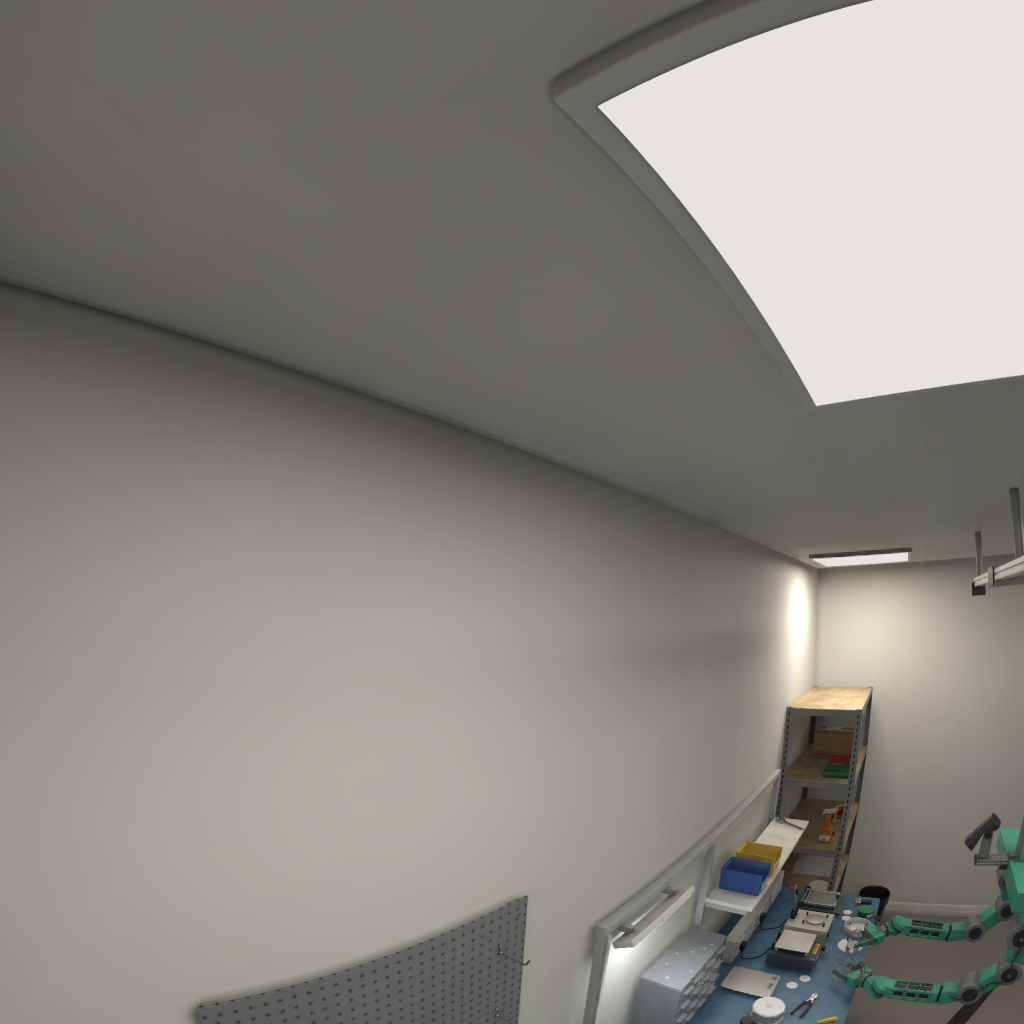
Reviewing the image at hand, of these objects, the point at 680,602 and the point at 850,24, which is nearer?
the point at 850,24

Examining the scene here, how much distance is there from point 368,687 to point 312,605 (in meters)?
0.155

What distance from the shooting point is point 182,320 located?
1.753ft

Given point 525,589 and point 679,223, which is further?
point 525,589

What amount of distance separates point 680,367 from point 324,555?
0.549 meters

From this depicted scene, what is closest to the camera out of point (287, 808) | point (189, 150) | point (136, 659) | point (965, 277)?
point (189, 150)

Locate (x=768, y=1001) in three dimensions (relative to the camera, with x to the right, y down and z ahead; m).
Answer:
(0.955, 1.823, 1.177)

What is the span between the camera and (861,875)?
2607 millimetres

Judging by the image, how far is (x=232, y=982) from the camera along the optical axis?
1.537 feet

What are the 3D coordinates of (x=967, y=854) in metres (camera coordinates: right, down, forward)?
(3.179, 2.391, 2.105)

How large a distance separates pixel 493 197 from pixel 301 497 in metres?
0.484

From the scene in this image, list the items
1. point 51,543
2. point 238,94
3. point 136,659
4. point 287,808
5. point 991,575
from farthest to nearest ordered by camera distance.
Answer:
1. point 991,575
2. point 287,808
3. point 136,659
4. point 51,543
5. point 238,94

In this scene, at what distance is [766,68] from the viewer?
7.63 inches

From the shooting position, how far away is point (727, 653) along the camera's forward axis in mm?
1826

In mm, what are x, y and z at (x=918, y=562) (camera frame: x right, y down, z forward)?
(2835, 352, 2892)

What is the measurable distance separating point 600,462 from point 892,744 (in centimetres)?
345.0

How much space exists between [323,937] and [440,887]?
245 millimetres

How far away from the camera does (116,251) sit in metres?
0.382

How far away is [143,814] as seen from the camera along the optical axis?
0.460 m

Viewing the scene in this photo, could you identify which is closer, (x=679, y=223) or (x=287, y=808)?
(x=679, y=223)

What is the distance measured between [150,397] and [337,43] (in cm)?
49.0

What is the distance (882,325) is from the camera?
426 mm

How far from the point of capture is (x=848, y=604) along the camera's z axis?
321.0cm
